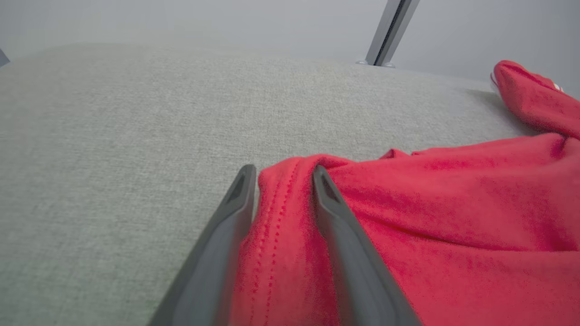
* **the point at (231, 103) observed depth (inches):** 8
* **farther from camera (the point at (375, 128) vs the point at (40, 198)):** point at (375, 128)
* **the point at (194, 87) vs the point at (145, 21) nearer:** point at (194, 87)
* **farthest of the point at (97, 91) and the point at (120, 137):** point at (97, 91)
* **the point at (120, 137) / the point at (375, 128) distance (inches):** 8
